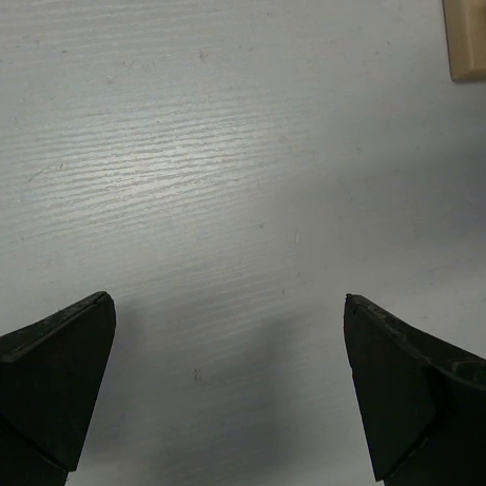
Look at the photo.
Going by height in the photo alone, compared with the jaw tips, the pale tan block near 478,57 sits higher.
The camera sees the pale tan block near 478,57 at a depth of 21.1 centimeters.
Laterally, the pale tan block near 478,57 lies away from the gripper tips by 12.6 centimeters right.
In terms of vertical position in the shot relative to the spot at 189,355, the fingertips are further up.
